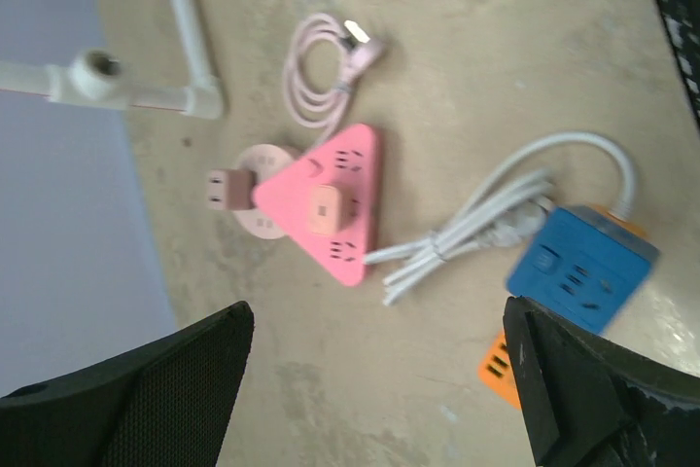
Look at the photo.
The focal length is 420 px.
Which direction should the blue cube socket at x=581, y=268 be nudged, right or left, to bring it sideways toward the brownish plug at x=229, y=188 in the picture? Left
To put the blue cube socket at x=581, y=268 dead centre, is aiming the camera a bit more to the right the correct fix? Yes
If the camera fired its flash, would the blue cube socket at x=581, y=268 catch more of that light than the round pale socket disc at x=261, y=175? Yes
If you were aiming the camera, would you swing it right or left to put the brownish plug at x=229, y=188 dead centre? Left
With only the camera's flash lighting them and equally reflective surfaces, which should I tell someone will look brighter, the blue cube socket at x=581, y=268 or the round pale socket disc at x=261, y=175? The blue cube socket
